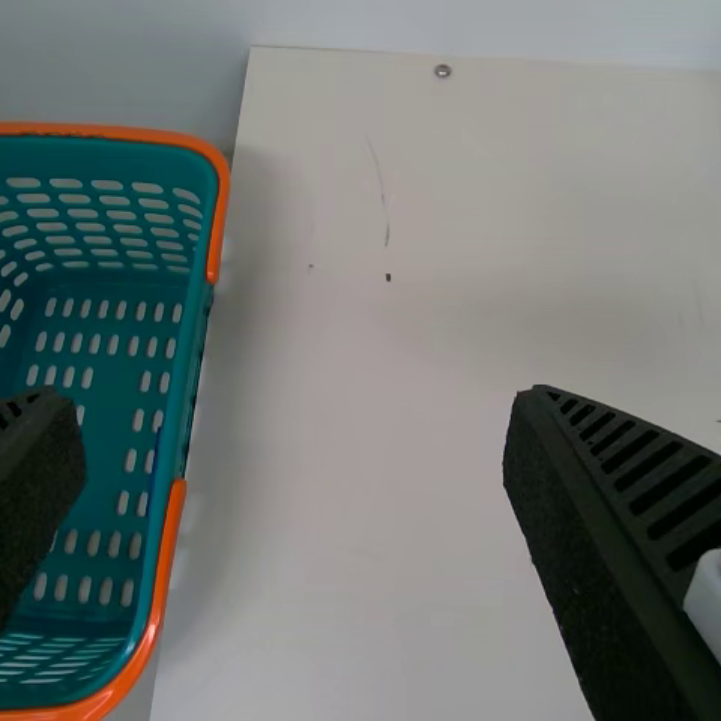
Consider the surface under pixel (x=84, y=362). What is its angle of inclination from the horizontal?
0°.
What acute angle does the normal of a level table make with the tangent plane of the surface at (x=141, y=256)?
8°.
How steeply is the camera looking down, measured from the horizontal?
69°.
